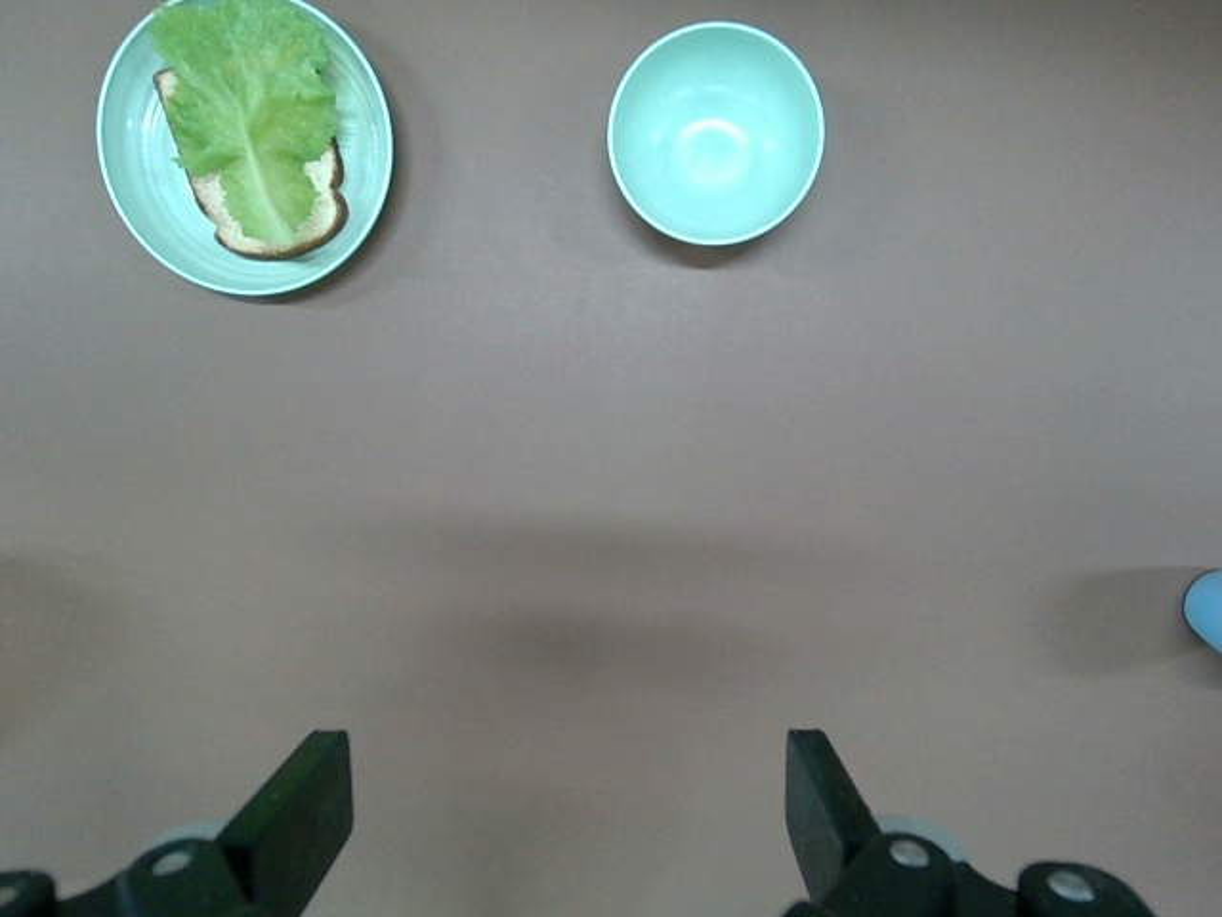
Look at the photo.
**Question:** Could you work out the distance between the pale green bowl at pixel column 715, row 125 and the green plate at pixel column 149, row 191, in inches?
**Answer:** 16

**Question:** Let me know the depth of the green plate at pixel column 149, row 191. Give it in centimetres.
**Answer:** 51

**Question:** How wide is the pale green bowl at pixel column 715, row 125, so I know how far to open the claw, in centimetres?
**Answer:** 13

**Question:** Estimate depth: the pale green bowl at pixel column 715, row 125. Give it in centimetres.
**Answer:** 50

